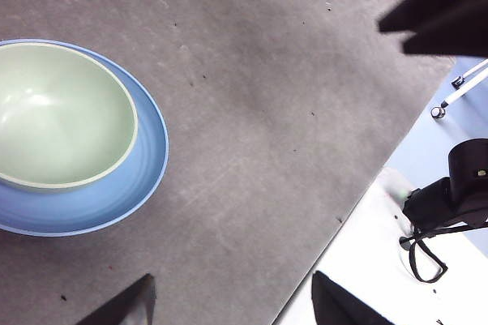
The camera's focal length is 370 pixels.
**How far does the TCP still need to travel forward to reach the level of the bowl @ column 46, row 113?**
About 218mm, forward only.

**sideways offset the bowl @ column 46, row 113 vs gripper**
About 163mm to the left.

